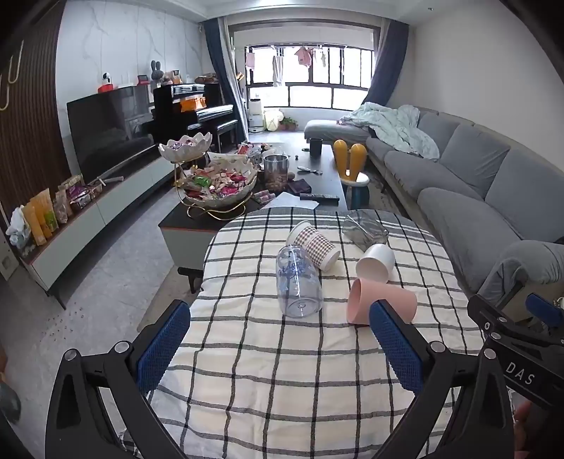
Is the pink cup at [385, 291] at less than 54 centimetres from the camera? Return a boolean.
true
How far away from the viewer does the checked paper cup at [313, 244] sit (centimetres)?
Roughly 40.8 centimetres.
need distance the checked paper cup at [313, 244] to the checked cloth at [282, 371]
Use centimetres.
Estimated: 23.4 centimetres.
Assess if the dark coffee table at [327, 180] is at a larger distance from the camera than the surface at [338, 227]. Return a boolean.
true
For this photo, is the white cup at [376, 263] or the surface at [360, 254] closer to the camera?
I'd say the white cup at [376, 263].
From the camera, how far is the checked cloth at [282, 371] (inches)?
10.6 inches from the camera.
